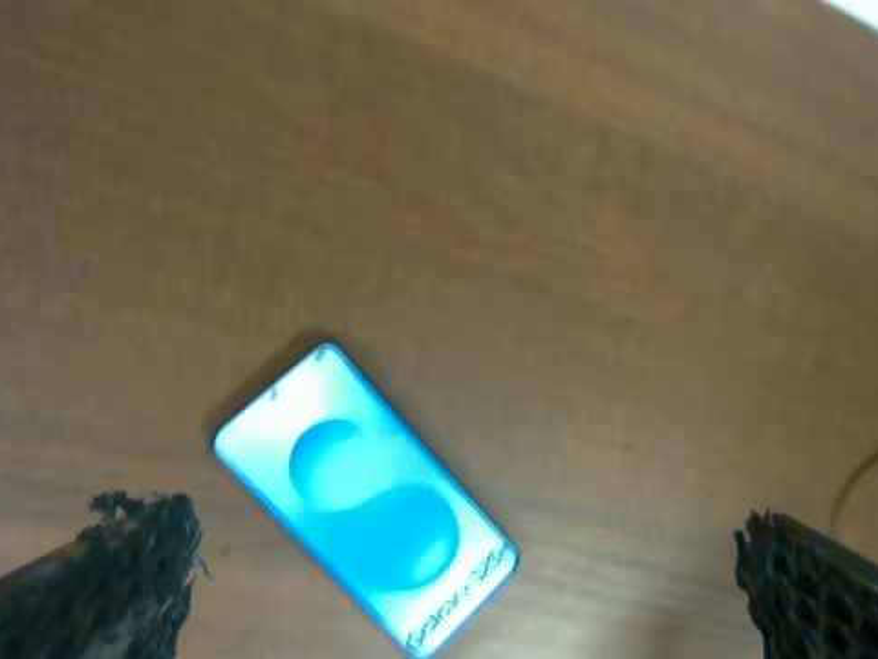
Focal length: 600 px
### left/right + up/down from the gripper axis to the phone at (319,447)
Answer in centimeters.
7.8 cm to the left and 10.6 cm down.

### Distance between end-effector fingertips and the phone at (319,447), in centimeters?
About 21.0 cm.

